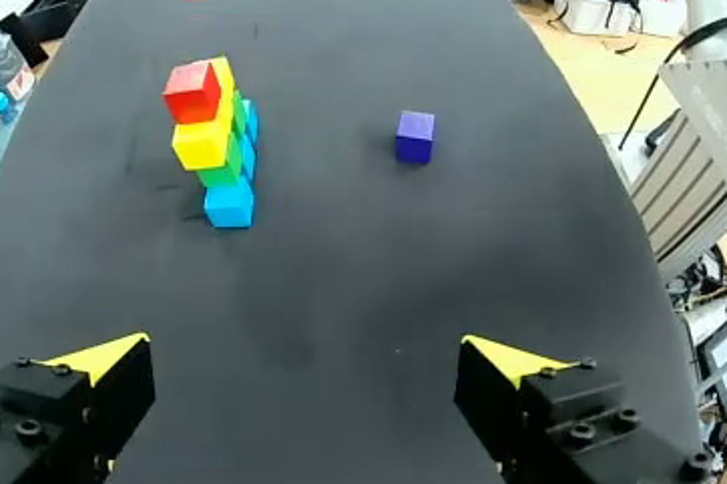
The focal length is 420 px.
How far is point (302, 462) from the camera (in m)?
0.229
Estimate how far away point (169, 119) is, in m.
0.430
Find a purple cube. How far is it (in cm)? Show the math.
Location: (416, 135)
Opposite edges: (414, 113), (414, 165)
Span in pixels = 165 - 113 = 52 px
True span ~ 4.4 cm
Depth = focal length * true span / span in pixels = 420 * 4.4 / 52 = 35.5 cm
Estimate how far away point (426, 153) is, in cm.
33.9
